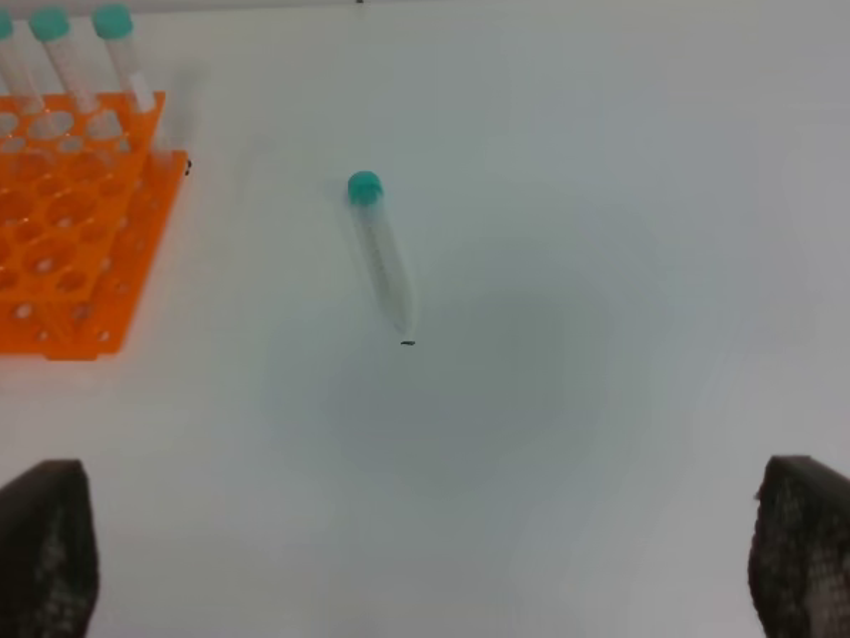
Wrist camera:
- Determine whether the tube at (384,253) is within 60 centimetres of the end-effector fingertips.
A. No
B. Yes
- B
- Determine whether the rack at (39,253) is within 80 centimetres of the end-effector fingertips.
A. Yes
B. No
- A
